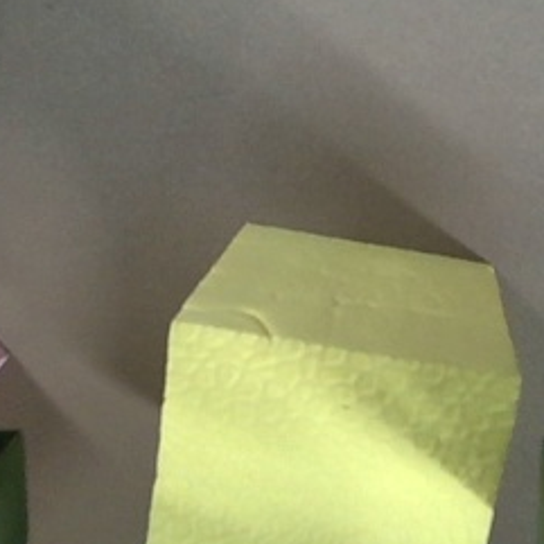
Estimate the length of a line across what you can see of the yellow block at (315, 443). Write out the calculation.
Real size: about 5.8 cm
Edge pixels: (162, 415), (497, 478)
Size in the image = sqrt((497 - 162)^2 + (478 - 415)^2) = 341 px
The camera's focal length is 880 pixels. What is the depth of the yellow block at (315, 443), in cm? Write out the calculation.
Depth = focal length * real size / size in the image = 880 * 5.8 / 341 = 15.0 cm
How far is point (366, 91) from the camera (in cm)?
20.1
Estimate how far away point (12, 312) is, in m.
0.22
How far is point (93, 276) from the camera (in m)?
0.22
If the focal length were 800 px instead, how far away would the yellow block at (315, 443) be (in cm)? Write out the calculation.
Depth = focal length * real size / size in the image = 800 * 5.8 / 341 = 13.6 cm
